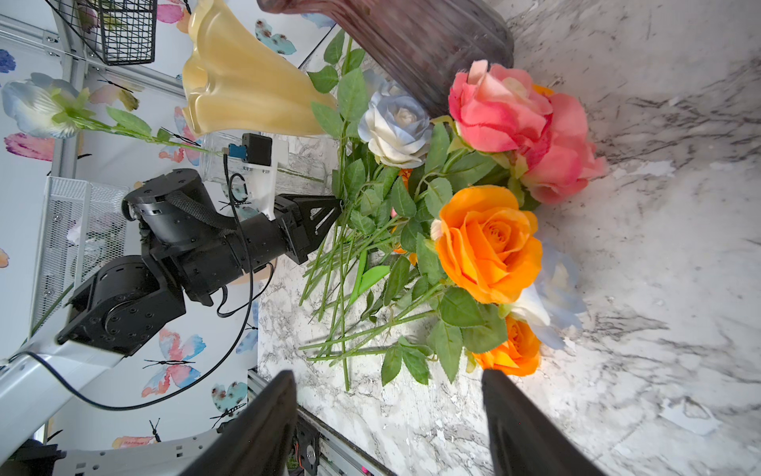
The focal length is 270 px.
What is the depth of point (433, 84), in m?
0.245
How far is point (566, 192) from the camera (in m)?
0.209
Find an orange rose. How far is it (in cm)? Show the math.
Location: (487, 246)
Edges: (452, 280), (521, 210)
Size in the image = √((521 − 452)² + (280 − 210)²) = 98 px
Actual size ≈ 6.6 cm
Depth = focal length × actual size ÷ size in the image = 270 × 6.6 ÷ 98 = 18.2 cm
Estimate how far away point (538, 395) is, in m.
0.236
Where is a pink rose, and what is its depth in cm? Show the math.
Location: (498, 110)
Edges: (449, 96), (546, 122)
Size in the image = √((546 − 449)² + (122 − 96)²) = 100 px
Actual size ≈ 7.1 cm
Depth = focal length × actual size ÷ size in the image = 270 × 7.1 ÷ 100 = 19.2 cm
